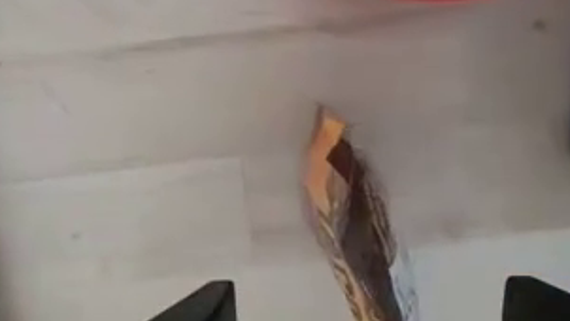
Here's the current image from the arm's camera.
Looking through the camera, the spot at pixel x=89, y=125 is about 24 cm away.
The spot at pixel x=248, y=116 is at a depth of 24 cm.
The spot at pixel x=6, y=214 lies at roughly 25 cm from the camera.
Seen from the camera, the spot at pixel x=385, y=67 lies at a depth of 24 cm.
